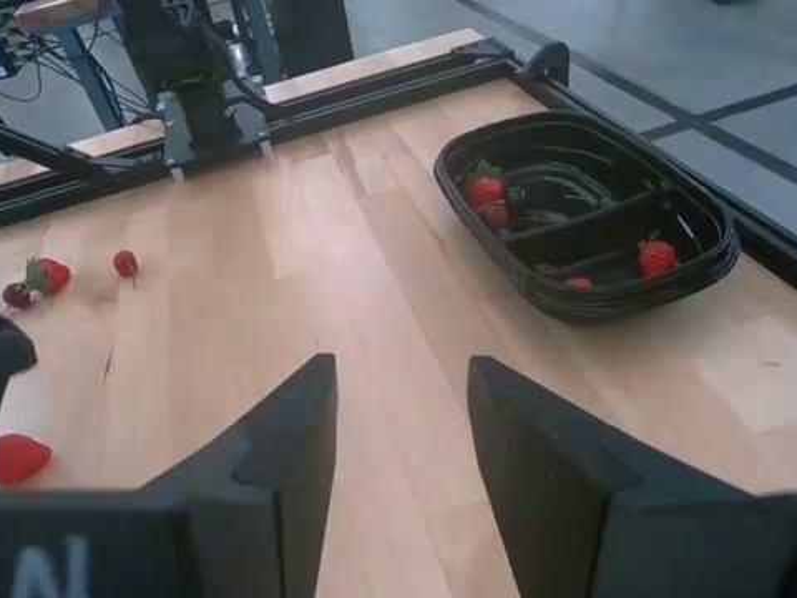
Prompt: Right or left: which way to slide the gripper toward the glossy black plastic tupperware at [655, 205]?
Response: Should be right.

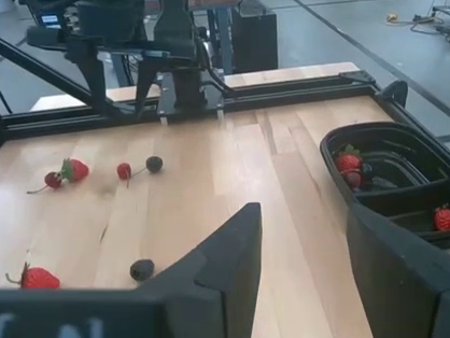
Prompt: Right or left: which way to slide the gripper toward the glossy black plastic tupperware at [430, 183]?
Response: Should be right.

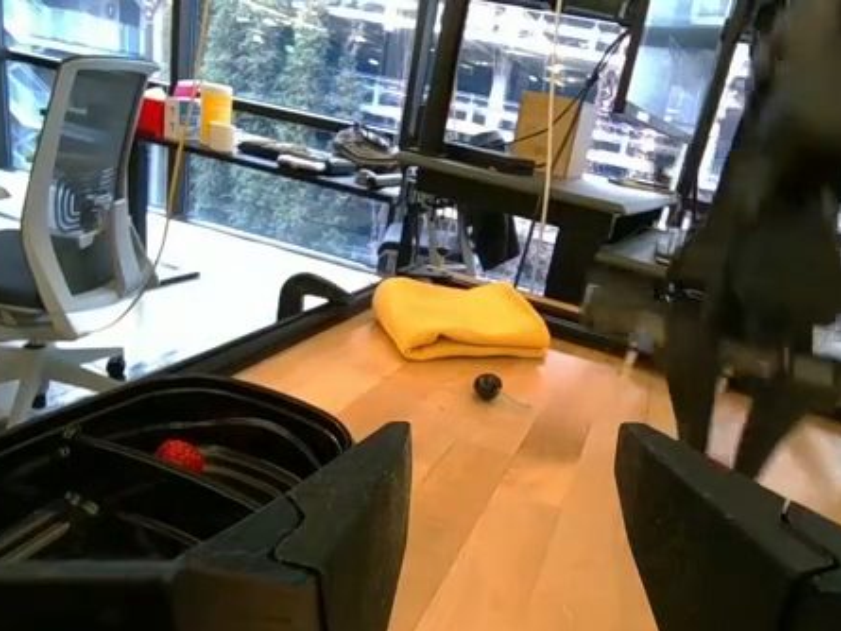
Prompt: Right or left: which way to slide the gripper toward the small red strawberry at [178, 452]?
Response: Should be left.

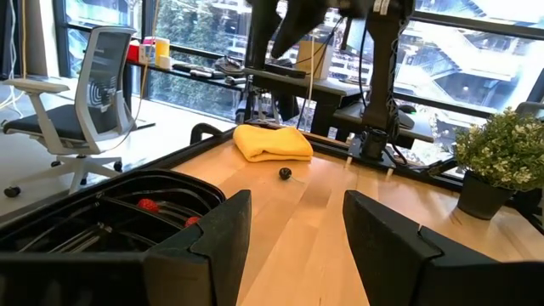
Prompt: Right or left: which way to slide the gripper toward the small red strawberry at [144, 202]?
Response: Should be left.

